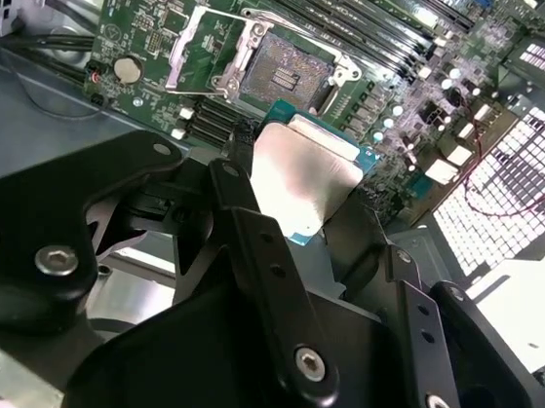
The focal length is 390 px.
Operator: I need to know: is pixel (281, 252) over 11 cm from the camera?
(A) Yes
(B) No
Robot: B
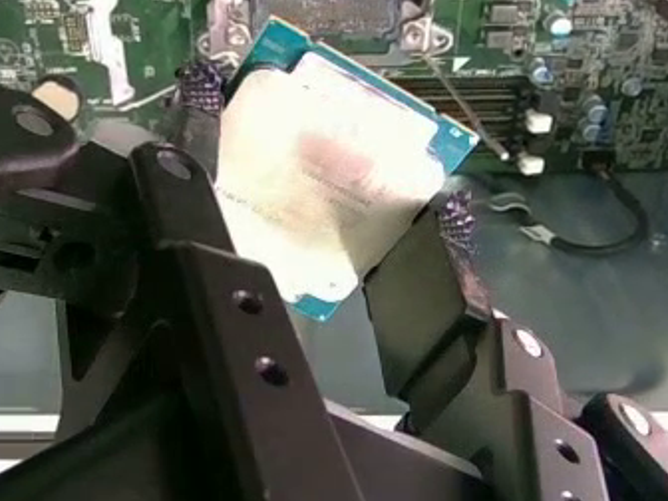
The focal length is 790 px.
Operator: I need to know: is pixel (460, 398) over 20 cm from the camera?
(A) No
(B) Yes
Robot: A
